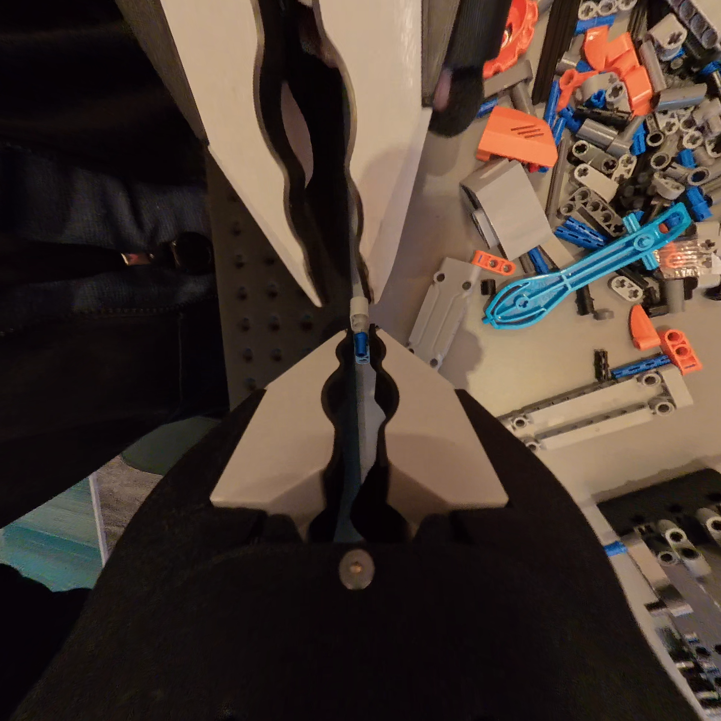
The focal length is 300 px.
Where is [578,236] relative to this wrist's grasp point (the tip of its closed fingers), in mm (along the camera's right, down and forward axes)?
(112, -49, 4)

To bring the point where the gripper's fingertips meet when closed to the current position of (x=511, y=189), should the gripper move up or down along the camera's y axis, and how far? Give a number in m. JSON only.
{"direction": "up", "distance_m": 0.072}

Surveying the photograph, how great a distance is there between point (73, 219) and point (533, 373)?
0.925ft

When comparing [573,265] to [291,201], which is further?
[573,265]

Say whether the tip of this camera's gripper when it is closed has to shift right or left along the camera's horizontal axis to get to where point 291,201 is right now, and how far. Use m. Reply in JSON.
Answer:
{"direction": "left", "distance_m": 0.024}

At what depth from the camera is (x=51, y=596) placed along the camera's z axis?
0.707ft

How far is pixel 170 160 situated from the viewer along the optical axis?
0.21m

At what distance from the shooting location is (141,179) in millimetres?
199

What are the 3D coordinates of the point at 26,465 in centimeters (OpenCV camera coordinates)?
(-19.4, 6.1, 17.6)

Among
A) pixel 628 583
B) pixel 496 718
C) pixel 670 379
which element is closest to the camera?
pixel 496 718

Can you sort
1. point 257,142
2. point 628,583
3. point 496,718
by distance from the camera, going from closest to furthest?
point 496,718, point 257,142, point 628,583

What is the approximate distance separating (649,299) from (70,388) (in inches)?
12.50

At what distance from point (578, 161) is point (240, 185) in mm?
165

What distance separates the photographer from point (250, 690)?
38mm

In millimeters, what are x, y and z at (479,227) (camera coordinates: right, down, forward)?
(67, -75, 169)

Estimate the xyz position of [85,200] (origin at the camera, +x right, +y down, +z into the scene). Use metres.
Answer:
(-0.162, -0.094, 0.178)

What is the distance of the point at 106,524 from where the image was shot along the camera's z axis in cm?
149.8

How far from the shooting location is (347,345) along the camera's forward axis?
121mm

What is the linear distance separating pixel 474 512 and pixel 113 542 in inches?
82.88

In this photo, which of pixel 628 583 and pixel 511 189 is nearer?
pixel 511 189

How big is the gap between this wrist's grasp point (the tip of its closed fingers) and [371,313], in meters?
0.05

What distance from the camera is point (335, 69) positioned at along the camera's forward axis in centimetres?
18.1

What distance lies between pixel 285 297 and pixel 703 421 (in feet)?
0.79

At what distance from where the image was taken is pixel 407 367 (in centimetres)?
10.5

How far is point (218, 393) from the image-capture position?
28.6 cm

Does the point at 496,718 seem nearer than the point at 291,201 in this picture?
Yes

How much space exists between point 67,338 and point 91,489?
6.070 ft
